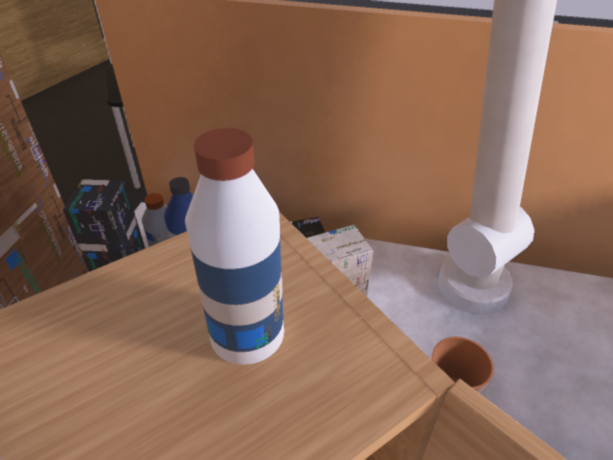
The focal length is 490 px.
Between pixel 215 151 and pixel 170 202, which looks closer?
pixel 215 151

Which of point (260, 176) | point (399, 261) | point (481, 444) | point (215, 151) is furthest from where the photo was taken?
point (260, 176)

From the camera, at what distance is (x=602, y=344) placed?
0.78 metres

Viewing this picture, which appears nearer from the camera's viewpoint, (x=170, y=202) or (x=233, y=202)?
(x=233, y=202)

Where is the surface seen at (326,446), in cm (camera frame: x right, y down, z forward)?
(1.2, 13.2, 30.0)

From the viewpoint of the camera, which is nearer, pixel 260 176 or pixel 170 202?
pixel 170 202

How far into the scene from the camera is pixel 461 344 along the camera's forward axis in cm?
69.3

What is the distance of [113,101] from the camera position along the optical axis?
2.08 meters

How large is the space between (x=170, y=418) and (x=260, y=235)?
0.452ft

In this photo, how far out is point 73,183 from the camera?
241.0 centimetres

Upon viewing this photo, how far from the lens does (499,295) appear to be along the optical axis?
31.72 inches

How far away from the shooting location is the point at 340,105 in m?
0.83

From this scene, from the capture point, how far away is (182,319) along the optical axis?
370 mm

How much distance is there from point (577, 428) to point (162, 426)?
609 millimetres

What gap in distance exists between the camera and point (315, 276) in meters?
0.40

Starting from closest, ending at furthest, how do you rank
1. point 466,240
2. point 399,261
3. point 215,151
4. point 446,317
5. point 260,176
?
point 215,151
point 466,240
point 446,317
point 399,261
point 260,176

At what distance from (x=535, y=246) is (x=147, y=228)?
0.71 m

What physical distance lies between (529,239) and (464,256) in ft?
0.34

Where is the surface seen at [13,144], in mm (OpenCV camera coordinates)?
(-561, -164, 943)

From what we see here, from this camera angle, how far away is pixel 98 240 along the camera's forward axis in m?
0.74

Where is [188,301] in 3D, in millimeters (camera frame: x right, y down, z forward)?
(-92, 55, 383)

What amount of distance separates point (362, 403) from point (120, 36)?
77.0 centimetres

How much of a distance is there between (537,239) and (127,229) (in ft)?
2.39
